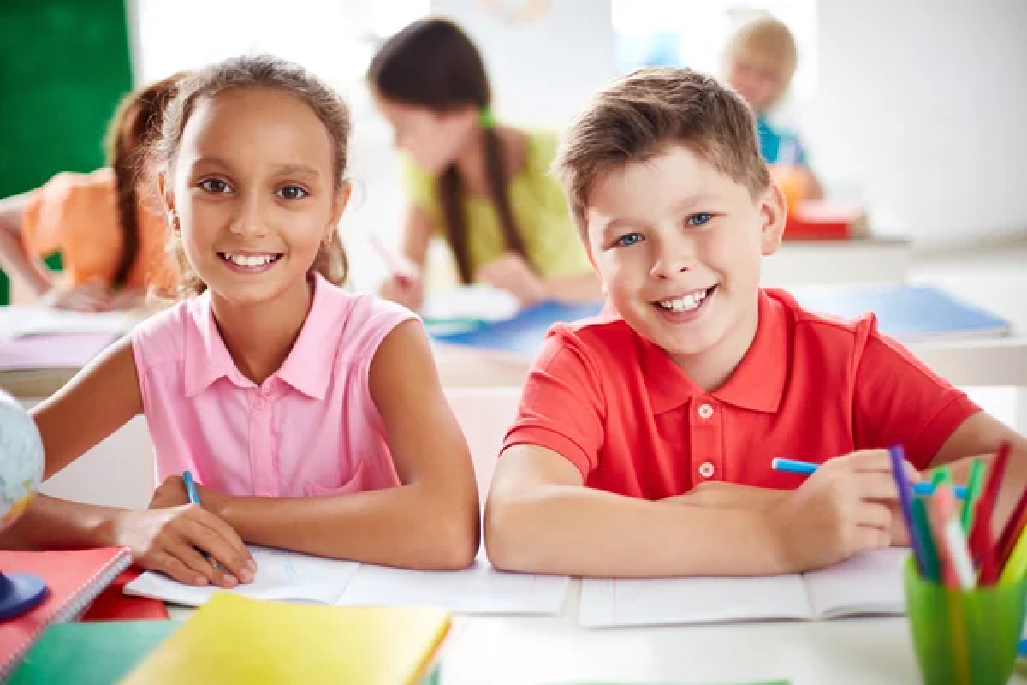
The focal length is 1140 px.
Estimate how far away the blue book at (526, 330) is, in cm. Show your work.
Edges: (433, 335), (600, 307)
Real size ≈ 29.8 cm
Size in pixels = sqrt((600 - 433)^2 + (335 - 307)^2) = 169 px
Distance = focal length * real size / size in pixels = 1140 * 29.8 / 169 = 201.0 cm
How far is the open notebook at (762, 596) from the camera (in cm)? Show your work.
Edges: (580, 600), (902, 581)
Real size ≈ 24.8 cm
Size in pixels = sqrt((902 - 580)^2 + (600 - 581)^2) = 323 px
Distance = focal length * real size / size in pixels = 1140 * 24.8 / 323 = 87.5 cm
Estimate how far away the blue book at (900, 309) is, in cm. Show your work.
Edges: (792, 291), (1010, 329)
Real size ≈ 35.4 cm
Size in pixels = sqrt((1010 - 792)^2 + (329 - 291)^2) = 221 px
Distance = focal length * real size / size in pixels = 1140 * 35.4 / 221 = 182.6 cm
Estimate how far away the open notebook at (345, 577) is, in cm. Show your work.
Edges: (135, 577), (566, 588)
Real size ≈ 35.7 cm
Size in pixels = sqrt((566 - 135)^2 + (588 - 577)^2) = 431 px
Distance = focal length * real size / size in pixels = 1140 * 35.7 / 431 = 94.4 cm
